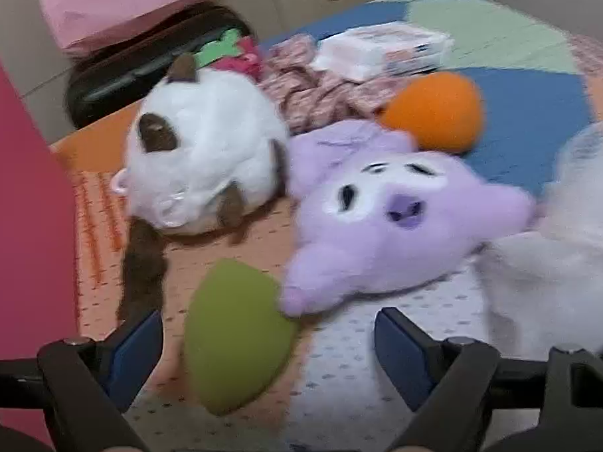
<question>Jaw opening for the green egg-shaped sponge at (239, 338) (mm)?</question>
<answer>I'd estimate 39 mm.</answer>
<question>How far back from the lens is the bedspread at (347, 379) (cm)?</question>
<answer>Its depth is about 16.6 cm.</answer>
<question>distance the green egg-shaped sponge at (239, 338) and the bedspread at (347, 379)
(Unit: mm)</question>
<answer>Straight line: 43 mm.</answer>
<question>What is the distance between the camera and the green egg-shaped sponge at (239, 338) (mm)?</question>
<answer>158 mm, roughly.</answer>
